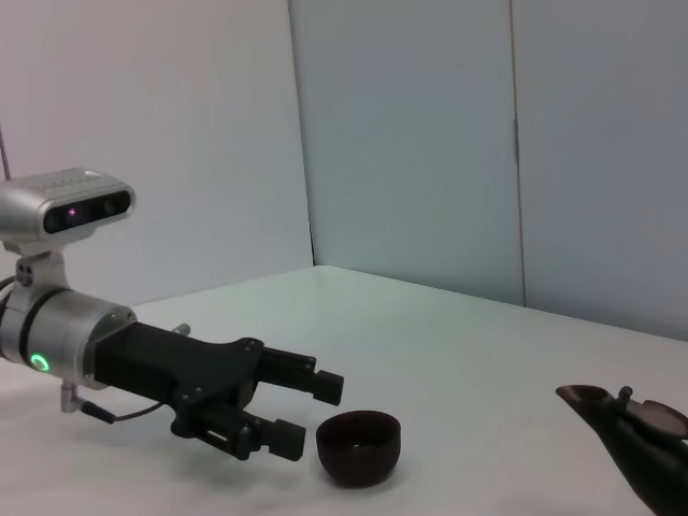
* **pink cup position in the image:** Not in the image.
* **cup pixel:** [359, 444]
